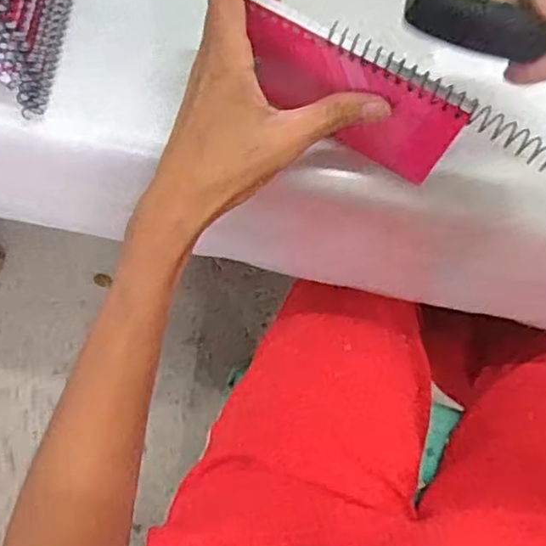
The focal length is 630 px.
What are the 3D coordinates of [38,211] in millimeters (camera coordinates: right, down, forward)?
(-193, -51, 493)

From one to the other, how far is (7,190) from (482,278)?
0.376 m

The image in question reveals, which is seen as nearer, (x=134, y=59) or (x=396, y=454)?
(x=134, y=59)

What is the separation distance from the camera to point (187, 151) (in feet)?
1.039

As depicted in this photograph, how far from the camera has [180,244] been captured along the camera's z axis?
0.313 metres

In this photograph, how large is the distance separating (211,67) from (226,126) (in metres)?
0.031

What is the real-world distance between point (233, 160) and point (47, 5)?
0.157m

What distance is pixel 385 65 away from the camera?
1.000 ft

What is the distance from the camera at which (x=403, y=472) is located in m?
0.550

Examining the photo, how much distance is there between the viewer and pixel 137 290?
30.8 centimetres

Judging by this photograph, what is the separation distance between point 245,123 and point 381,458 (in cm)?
32.5

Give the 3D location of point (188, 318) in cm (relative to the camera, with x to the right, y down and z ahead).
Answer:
(-15.4, 7.9, 113.1)

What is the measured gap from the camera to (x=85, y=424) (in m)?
0.305

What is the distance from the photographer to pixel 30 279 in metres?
1.086

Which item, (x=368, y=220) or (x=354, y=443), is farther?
(x=354, y=443)

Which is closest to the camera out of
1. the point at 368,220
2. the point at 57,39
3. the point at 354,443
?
the point at 57,39

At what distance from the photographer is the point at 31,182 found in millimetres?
452

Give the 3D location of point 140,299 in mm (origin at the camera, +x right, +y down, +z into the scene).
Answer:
(-67, 13, 310)

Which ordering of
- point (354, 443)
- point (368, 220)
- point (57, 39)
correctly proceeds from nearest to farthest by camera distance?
1. point (57, 39)
2. point (368, 220)
3. point (354, 443)

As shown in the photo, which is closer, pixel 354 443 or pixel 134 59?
pixel 134 59

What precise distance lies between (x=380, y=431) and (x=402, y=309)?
114 mm

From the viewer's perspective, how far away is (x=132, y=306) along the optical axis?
0.309m

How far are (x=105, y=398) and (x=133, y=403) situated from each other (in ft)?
0.072
